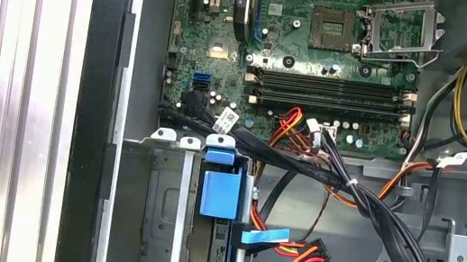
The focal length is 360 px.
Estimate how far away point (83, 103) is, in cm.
19.9
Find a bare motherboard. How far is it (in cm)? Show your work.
Position in the image: (282, 11)
Edges: (175, 10), (429, 48)
Size in pixels = sqrt((429 - 175)^2 + (48 - 10)^2) = 257 px
Real size ≈ 24.3 cm
Depth = focal length * real size / size in pixels = 360 * 24.3 / 257 = 34.0 cm
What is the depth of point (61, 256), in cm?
19.6
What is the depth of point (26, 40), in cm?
38.6
